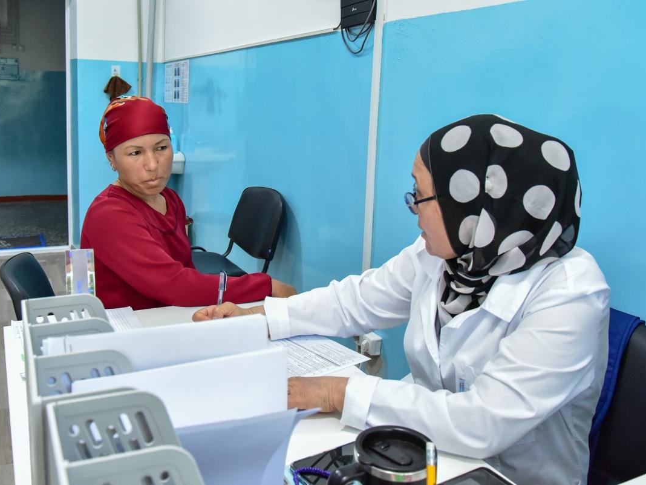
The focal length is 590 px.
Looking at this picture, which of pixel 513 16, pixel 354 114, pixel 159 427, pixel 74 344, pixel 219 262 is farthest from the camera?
pixel 219 262

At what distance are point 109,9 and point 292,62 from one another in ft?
7.58

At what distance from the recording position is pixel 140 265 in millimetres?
1690

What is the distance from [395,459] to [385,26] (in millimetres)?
1689

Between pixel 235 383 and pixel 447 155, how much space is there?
646 mm

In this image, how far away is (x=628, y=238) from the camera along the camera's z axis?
4.36 ft

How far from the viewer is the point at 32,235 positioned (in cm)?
557

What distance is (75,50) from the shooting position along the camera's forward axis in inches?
173

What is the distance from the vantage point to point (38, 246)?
516 cm

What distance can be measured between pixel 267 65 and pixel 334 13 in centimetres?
65

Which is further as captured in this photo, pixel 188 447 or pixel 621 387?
pixel 621 387

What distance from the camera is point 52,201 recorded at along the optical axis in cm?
722

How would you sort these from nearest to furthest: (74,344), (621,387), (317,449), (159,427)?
(159,427)
(74,344)
(317,449)
(621,387)

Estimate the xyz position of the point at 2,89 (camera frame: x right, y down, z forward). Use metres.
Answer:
(-3.51, -1.67, 6.47)

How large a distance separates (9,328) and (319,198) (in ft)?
4.54

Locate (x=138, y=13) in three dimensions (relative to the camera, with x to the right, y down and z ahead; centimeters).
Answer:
(-136, -168, 434)

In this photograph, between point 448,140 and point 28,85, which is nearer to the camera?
point 448,140

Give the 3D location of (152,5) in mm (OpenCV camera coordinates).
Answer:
(-1233, -1717, 4279)

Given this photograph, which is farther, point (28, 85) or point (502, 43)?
point (28, 85)

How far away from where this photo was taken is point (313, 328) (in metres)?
1.54

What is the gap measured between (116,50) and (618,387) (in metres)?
4.14

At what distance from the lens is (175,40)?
4090 millimetres

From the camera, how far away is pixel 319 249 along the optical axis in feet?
8.43
